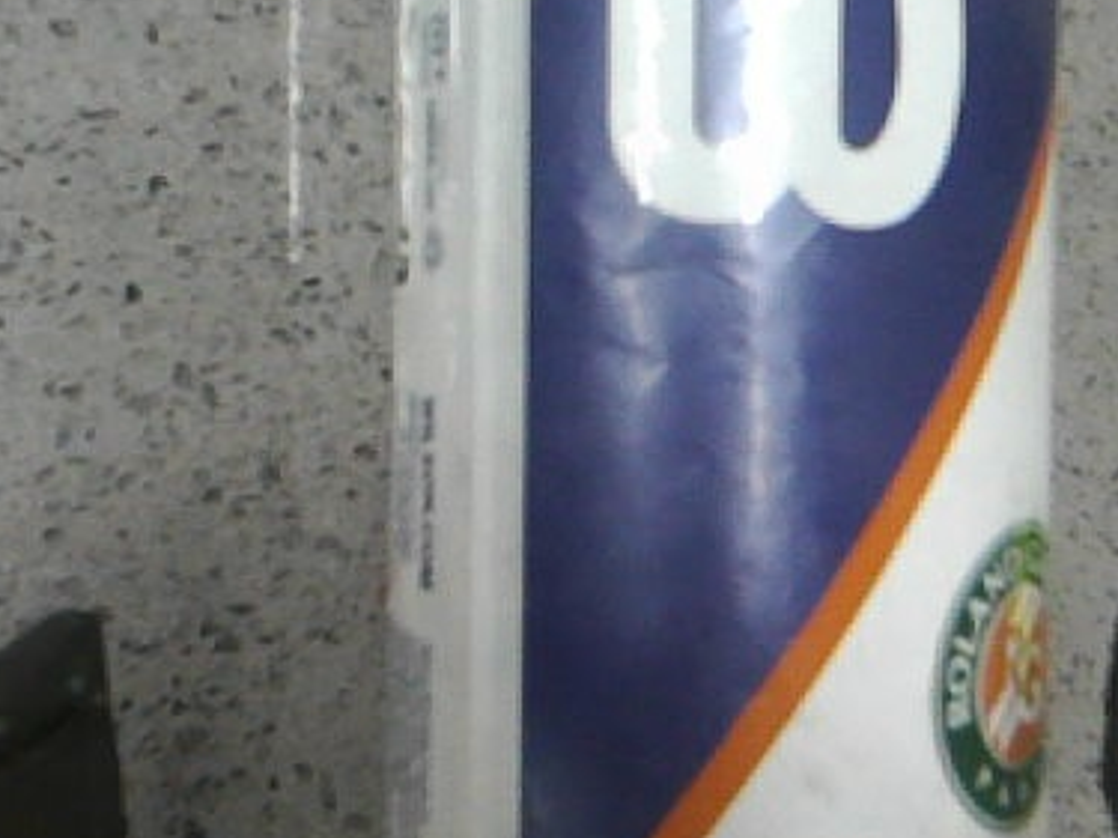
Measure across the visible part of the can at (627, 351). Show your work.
Physical span ≈ 6.2 cm
Opposite edges: (399, 350), (1049, 355)
Span in pixels = √((1049 - 399)² + (355 - 350)²) = 650 px
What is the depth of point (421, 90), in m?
0.140
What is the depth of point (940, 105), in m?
0.131
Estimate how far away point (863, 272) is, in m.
0.129
